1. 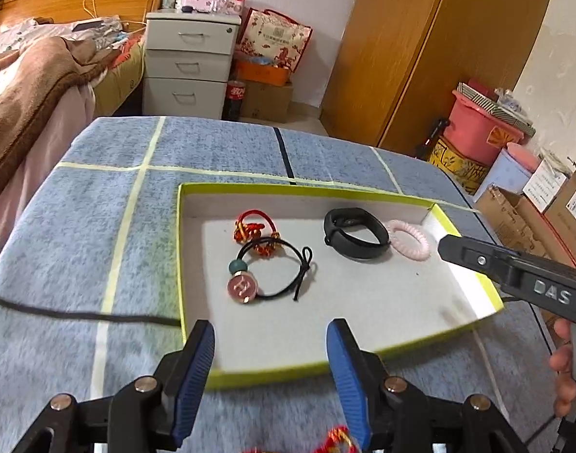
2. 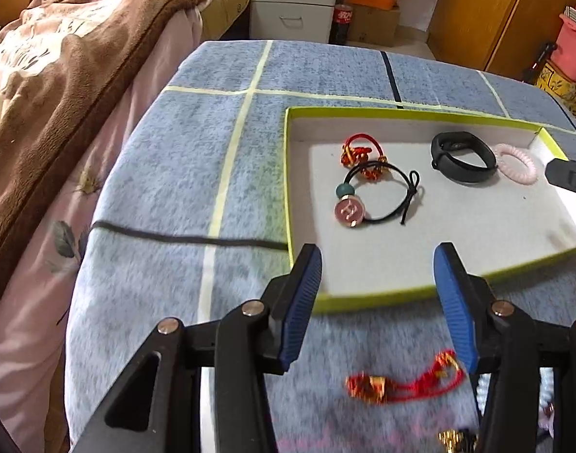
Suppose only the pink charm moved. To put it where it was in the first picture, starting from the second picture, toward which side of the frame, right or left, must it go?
left
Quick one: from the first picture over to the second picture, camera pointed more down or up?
down
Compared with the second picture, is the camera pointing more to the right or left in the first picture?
right
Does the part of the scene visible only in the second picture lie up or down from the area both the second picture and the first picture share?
down
